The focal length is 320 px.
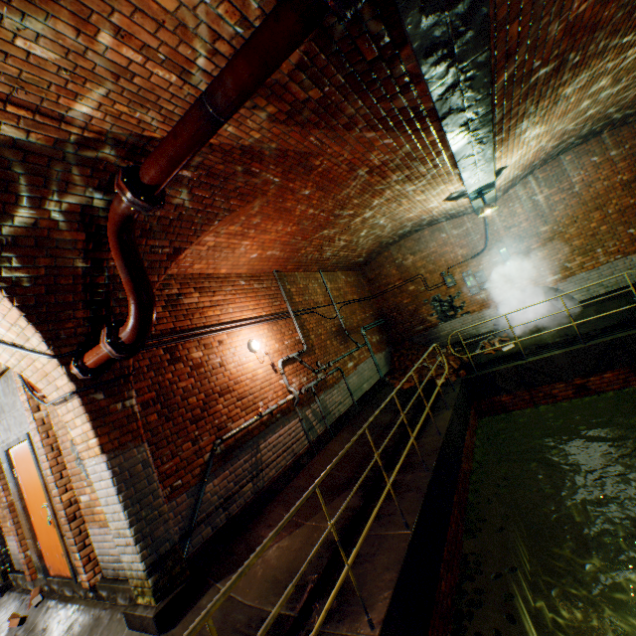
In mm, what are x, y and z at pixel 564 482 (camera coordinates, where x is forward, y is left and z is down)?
(8172, -6346, 4226)

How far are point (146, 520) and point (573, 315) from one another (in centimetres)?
1111

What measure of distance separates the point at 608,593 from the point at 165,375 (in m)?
10.2

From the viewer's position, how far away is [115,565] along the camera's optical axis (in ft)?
13.3

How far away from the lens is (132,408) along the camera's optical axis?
3775 millimetres

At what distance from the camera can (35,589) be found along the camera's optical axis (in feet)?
17.0

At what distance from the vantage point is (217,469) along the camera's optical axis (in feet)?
15.1

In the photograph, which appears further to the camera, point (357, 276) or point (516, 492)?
point (357, 276)

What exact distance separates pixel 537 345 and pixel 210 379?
8.65 metres

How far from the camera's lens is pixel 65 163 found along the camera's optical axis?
2656mm

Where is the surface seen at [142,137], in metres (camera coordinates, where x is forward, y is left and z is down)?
(2.85, 1.57, -1.62)

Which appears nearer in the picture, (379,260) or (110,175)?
(110,175)

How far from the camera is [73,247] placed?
314 cm

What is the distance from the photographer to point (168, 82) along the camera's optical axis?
2.44 m

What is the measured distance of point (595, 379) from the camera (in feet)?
24.9

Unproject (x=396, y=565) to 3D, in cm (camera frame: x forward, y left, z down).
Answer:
(335, -82, 261)

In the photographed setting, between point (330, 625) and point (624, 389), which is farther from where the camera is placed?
point (624, 389)

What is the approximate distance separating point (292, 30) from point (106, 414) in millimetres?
3897

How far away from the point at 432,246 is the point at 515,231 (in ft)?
8.04

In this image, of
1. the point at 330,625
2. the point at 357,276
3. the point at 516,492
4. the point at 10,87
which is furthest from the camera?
the point at 357,276

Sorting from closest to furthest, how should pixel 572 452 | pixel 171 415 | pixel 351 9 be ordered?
pixel 351 9
pixel 171 415
pixel 572 452

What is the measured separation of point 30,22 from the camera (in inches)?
70.5

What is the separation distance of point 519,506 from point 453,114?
9.94 m
